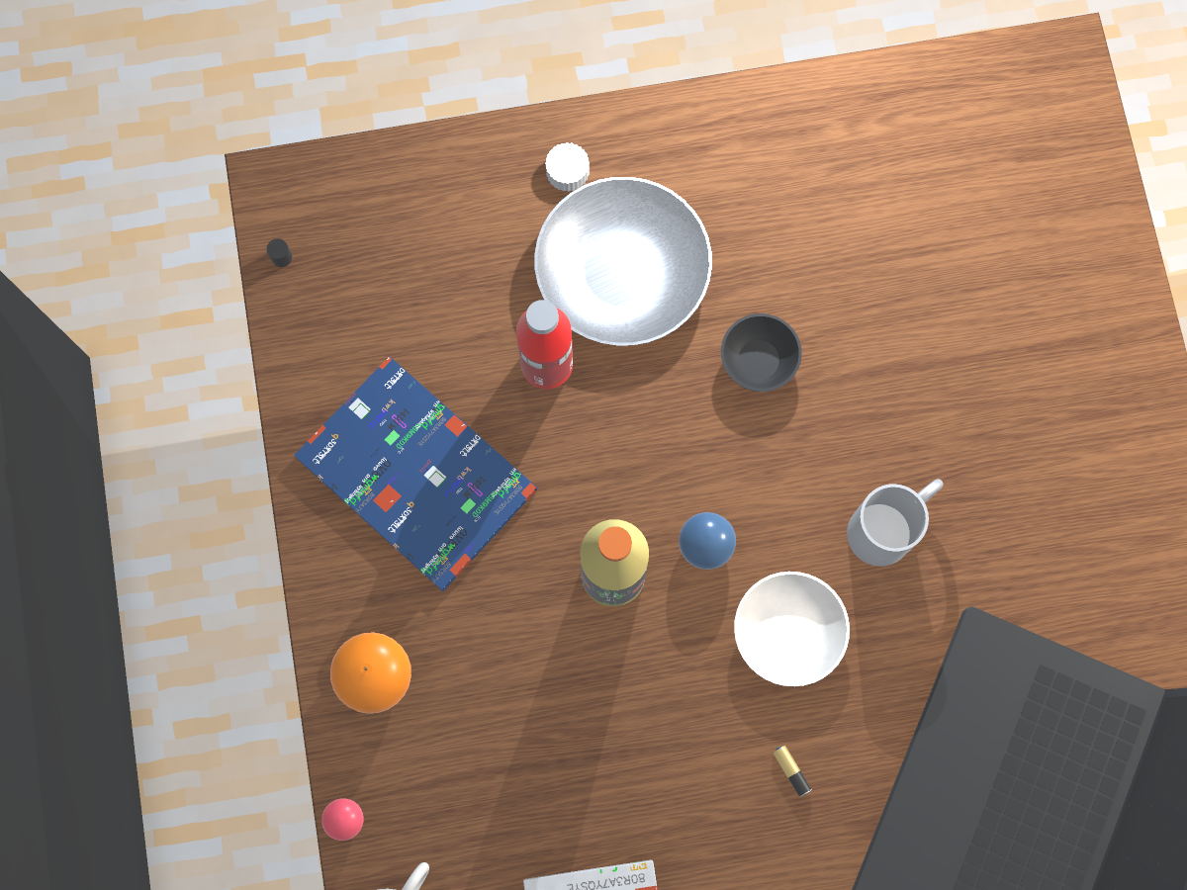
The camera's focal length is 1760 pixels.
1. What is the depth value of the cap near (567,166)? I need it in centimeters.
I'd say 184 cm.
2. How far from the bottle near (613,562) is the mug near (889,523)? I need it in centimeters.
I'd say 33 cm.
3. So how far away from us is the point at (319,133) in this picture? I need it in centimeters.
The depth is 256 cm.
